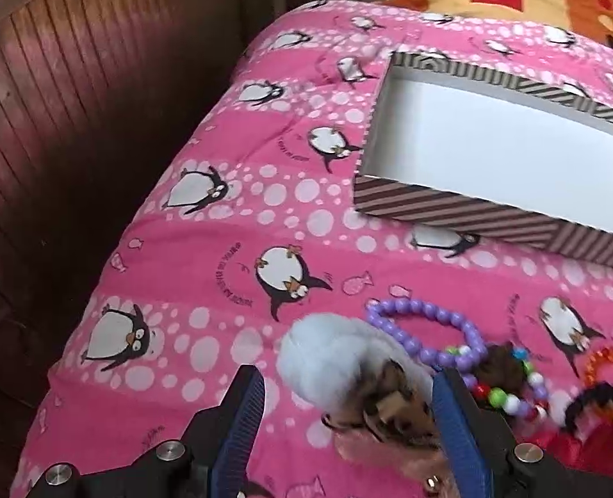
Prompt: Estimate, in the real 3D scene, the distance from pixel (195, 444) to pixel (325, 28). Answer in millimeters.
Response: About 522 mm, straight-line.

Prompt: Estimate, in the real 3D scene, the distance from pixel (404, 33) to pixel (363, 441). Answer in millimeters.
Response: About 509 mm, straight-line.

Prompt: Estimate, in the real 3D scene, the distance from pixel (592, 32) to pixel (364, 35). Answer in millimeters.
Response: About 391 mm, straight-line.

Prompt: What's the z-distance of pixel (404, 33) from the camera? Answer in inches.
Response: Its depth is about 18.6 in.

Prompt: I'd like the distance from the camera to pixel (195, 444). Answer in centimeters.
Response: It's about 7.9 cm away.

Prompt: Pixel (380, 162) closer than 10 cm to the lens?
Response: No.

